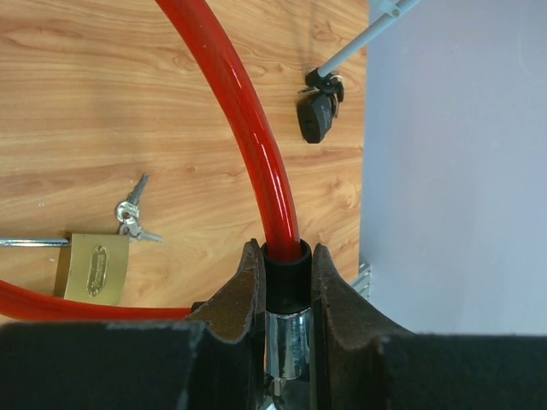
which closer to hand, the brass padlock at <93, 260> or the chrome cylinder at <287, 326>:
the chrome cylinder
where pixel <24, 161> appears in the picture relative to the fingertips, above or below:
above
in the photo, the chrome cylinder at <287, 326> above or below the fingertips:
below
